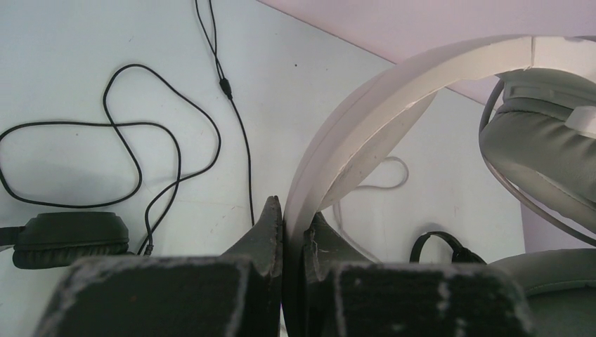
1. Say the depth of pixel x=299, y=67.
~57.5 cm.
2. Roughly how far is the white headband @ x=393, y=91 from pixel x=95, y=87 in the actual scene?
~46.2 cm.
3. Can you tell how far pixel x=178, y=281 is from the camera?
~3.3 cm.
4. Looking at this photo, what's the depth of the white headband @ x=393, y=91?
~9.0 cm.
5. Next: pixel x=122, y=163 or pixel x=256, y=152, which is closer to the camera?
Pixel x=122, y=163.
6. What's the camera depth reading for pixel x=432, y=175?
~66.4 cm.
